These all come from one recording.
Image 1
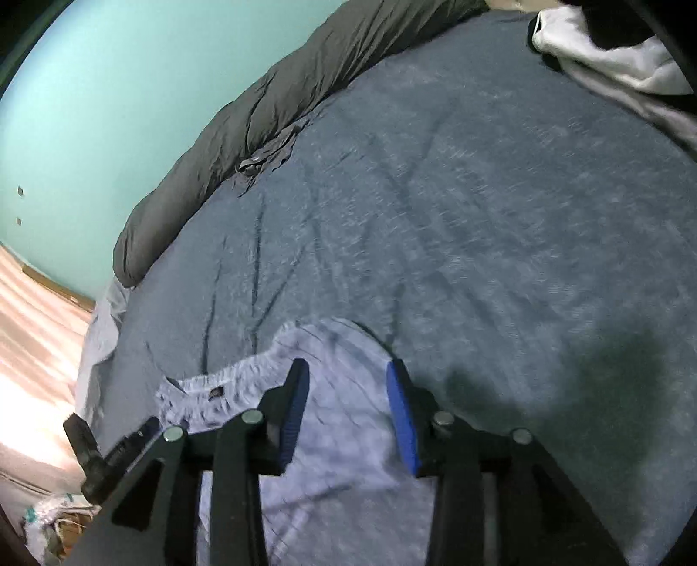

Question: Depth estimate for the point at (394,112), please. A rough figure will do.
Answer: 342 millimetres.

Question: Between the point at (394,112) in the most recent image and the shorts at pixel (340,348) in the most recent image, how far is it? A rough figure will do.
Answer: 366 millimetres.

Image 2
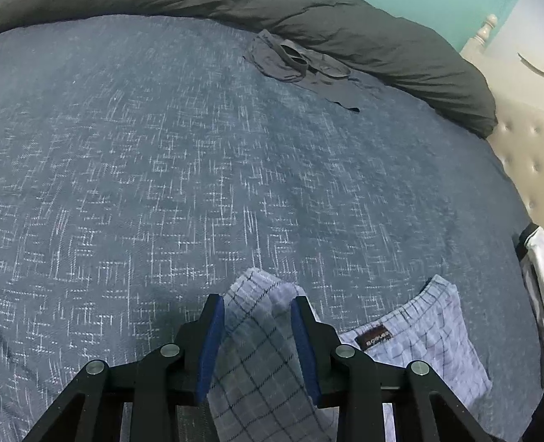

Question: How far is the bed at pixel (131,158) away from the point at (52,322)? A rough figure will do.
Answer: 138 millimetres.

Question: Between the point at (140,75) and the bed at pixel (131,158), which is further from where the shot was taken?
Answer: The point at (140,75).

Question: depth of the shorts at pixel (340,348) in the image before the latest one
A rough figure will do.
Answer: 204 millimetres.

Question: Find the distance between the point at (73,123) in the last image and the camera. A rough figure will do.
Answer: 175 millimetres.

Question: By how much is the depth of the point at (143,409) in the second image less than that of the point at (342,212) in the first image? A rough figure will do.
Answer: 246 millimetres.

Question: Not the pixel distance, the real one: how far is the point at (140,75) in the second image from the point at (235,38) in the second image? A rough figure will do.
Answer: 238 millimetres.

